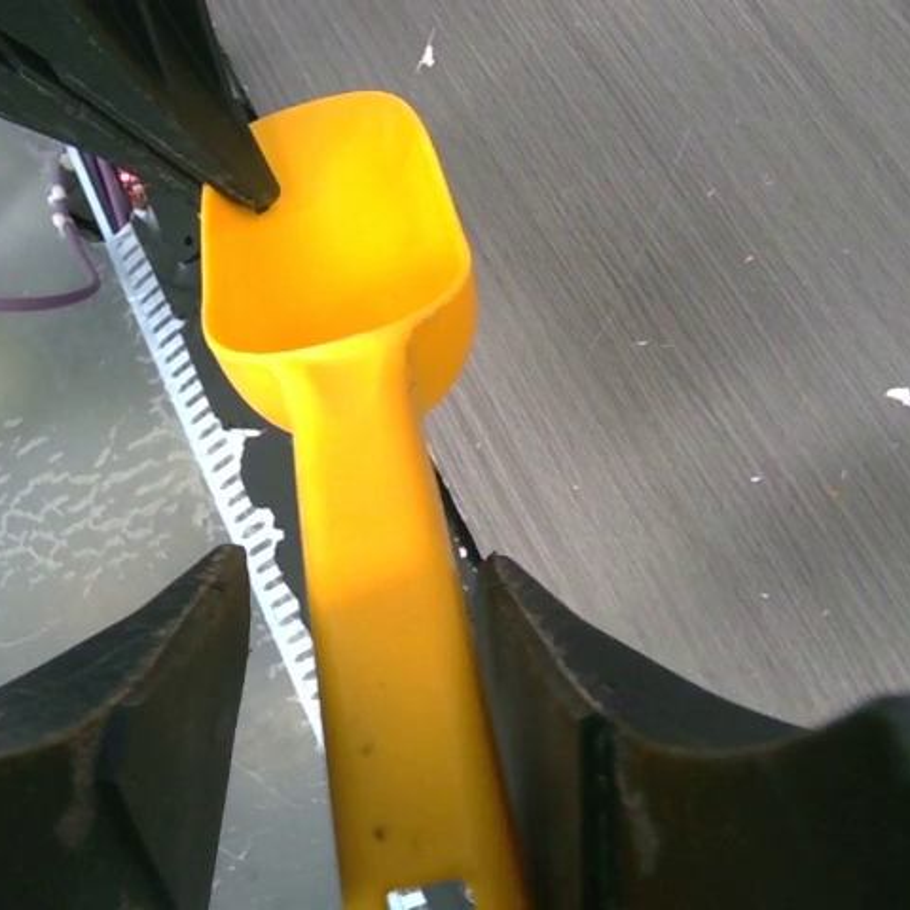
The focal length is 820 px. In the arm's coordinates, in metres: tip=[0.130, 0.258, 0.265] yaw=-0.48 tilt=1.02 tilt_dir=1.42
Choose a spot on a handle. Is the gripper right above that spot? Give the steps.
Handle: pixel (389, 626)
Spot straight below the gripper: (360, 564)
Error right in the image ≈ 0.017 m
Error up in the image ≈ -0.008 m
Image right, in the arm's axes = (cos(yaw), sin(yaw)) = (cos(-0.48), sin(-0.48)) = (0.887, -0.462)
Image up, in the arm's axes = (-sin(yaw), cos(yaw)) = (0.462, 0.887)
Move = error right × image right + error up × image up = 0.017 × (0.887, -0.462) + (-0.008) × (0.462, 0.887) = (0.011, -0.015) m
Target = tip + move = (0.130, 0.258) + (0.011, -0.015) = (0.141, 0.243) m
Distance to move = √(0.011² + (-0.015)²) = 0.019 m
Lined up (within 0.02 m)? 0.019 < 0.02, so yes
